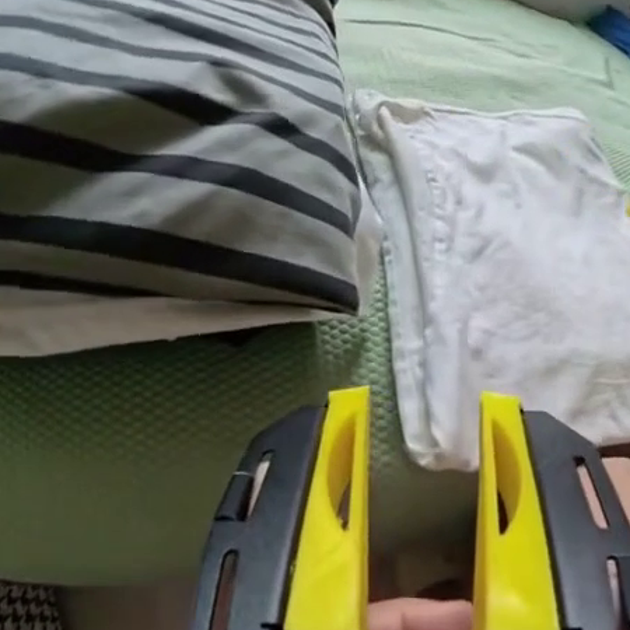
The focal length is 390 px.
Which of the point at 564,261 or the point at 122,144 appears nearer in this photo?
the point at 122,144

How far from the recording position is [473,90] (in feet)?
1.56

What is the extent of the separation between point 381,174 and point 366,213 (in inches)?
5.26

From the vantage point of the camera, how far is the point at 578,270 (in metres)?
0.29

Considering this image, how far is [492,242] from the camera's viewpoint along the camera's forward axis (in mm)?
309

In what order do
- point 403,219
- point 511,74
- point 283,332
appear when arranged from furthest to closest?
point 511,74
point 403,219
point 283,332

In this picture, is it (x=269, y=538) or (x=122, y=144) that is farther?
(x=122, y=144)

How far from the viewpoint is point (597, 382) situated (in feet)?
0.79

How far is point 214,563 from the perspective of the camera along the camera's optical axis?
0.07 meters

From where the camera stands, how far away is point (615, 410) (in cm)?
23.3

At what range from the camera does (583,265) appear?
29.9 cm

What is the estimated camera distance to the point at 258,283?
0.557 ft

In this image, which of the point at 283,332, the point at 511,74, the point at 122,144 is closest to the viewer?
the point at 122,144

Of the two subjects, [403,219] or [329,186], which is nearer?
[329,186]

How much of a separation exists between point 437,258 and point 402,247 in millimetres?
28

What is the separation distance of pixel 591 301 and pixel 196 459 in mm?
324

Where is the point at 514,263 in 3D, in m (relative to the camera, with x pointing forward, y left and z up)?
(0.296, -0.160, 0.048)

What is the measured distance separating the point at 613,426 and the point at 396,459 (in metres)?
0.18

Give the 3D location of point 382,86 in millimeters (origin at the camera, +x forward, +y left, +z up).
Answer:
(446, -64, 282)

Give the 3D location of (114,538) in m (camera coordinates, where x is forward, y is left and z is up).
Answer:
(0.221, 0.143, -0.133)

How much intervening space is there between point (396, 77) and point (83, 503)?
0.54 m

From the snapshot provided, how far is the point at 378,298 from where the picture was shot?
10.98 inches

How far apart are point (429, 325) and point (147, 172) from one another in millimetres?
192
